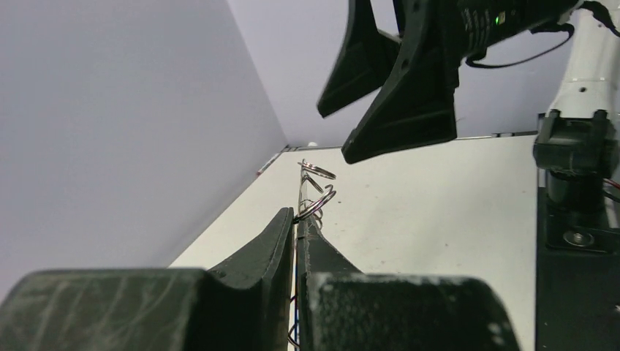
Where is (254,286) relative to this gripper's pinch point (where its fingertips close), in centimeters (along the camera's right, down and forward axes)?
(-0.5, 0.2, -9.3)

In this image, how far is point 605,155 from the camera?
0.384m

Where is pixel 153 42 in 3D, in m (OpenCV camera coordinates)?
(-0.367, -0.326, 0.743)

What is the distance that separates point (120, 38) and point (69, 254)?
465mm

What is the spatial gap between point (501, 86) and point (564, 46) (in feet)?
0.411

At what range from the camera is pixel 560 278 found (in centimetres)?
39.7

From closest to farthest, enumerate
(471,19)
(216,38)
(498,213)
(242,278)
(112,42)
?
1. (242,278)
2. (471,19)
3. (498,213)
4. (112,42)
5. (216,38)

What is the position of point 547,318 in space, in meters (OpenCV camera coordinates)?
(0.280, 0.162, 0.364)

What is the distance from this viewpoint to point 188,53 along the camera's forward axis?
2.689ft

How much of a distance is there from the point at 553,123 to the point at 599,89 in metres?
0.061

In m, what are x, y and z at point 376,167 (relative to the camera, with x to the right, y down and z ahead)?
(0.169, -0.029, 0.781)

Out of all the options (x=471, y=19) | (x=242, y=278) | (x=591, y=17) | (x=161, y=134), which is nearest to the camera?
(x=242, y=278)

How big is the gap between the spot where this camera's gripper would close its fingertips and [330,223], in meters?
0.514

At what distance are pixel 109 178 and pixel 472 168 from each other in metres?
0.766

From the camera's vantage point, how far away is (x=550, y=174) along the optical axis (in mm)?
453

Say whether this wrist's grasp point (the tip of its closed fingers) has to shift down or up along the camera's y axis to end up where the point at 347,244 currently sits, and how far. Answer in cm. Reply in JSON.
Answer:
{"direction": "down", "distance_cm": 10.4}

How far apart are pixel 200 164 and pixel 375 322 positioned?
0.885 metres

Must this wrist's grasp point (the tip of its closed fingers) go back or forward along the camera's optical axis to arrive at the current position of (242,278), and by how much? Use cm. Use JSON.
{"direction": "back", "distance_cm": 8.2}

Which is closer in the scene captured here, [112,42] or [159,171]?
[112,42]

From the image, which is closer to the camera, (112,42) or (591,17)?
(591,17)

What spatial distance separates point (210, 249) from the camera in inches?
29.16

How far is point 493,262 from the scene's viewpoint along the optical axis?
45.2 centimetres

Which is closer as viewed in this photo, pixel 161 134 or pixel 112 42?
pixel 112 42

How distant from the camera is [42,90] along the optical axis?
57.9cm

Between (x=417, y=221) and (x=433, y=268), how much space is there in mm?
114

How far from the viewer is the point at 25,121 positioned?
0.560 metres

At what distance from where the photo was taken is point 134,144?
0.716 metres
